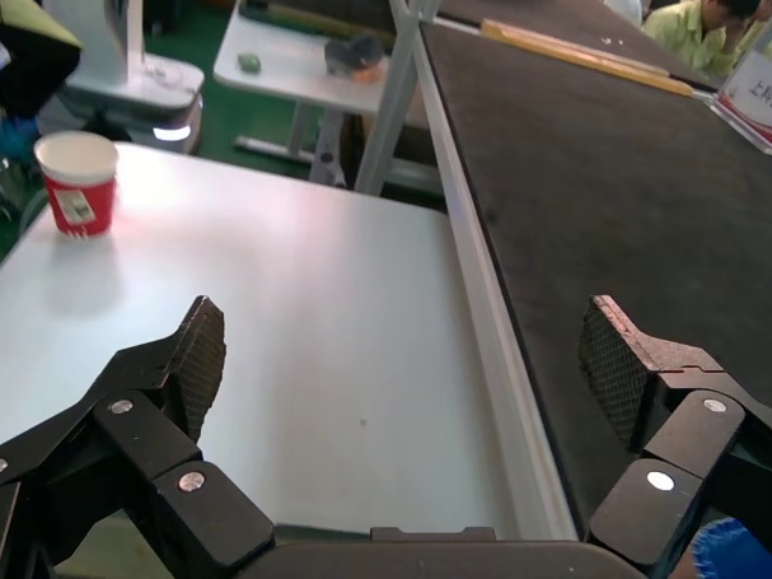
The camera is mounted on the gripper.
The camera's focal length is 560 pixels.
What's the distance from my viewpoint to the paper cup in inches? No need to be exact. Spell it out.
twenty-five inches
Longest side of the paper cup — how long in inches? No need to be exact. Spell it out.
five inches
